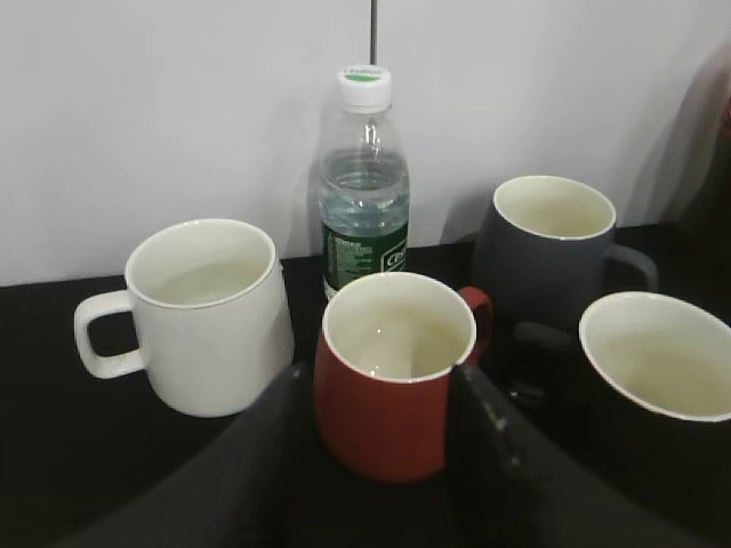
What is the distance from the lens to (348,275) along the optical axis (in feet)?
1.177

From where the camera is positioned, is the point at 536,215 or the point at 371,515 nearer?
the point at 371,515

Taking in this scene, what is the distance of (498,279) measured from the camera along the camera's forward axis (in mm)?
365

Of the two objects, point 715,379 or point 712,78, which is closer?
point 715,379

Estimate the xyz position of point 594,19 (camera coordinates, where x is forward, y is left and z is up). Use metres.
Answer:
(0.374, -0.151, 0.155)

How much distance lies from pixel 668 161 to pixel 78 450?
0.459 metres

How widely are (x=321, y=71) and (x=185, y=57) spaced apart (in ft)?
0.274

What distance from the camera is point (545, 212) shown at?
1.278ft

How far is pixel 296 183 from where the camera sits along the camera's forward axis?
40.8 centimetres

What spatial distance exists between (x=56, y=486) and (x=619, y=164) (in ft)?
1.424

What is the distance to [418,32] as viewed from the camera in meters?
0.360

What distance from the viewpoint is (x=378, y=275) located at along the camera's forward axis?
30.3cm

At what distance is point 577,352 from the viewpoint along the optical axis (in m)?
0.265

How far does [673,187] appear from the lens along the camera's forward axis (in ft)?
1.540

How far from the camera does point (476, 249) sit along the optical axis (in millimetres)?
385

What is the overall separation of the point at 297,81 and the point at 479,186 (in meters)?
0.161

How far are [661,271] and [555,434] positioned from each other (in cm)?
20.8

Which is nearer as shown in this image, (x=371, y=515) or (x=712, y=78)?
(x=371, y=515)

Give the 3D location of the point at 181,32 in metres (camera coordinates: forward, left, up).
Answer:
(0.337, 0.110, 0.132)

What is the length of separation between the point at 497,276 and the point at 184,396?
0.203 meters

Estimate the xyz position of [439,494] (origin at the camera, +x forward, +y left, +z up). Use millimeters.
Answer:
(283, -37, -120)
